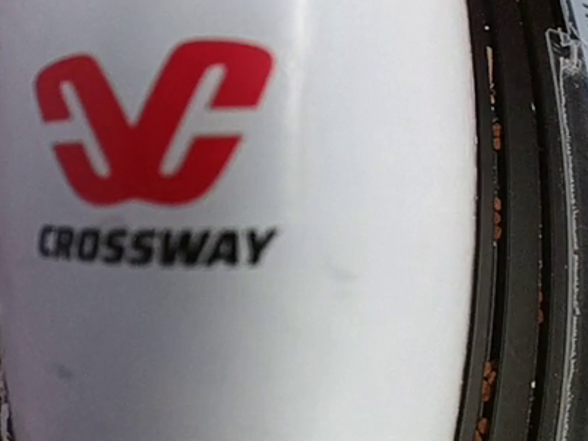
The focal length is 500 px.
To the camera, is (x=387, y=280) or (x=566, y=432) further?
(x=566, y=432)

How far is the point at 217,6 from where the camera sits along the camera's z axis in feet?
0.151

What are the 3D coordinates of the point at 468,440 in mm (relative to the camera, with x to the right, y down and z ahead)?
(90, 108, 226)

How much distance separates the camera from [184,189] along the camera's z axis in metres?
0.048

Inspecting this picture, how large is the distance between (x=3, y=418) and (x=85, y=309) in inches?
8.63

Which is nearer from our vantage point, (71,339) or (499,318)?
(71,339)

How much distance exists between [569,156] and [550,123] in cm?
2.4

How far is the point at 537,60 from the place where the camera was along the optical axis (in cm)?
30.1

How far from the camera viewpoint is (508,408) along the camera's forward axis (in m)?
0.232

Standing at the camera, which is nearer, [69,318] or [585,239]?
[69,318]

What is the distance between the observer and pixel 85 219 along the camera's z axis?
48 millimetres

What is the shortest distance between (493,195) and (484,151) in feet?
0.088

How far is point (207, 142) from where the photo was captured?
0.048 meters

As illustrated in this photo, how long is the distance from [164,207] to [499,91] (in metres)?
0.295

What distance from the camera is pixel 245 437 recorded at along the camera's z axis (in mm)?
50

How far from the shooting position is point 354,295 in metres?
0.052

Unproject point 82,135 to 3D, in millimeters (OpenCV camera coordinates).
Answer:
(-21, -9, 47)

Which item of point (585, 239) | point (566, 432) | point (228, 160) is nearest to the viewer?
point (228, 160)

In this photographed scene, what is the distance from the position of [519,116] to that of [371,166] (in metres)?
0.276

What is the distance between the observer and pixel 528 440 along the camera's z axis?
0.231m

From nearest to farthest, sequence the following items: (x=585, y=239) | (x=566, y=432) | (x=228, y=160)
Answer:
(x=228, y=160) < (x=566, y=432) < (x=585, y=239)

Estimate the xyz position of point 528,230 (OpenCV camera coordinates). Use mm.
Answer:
(133, 7, 264)

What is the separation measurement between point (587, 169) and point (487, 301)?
0.111 m
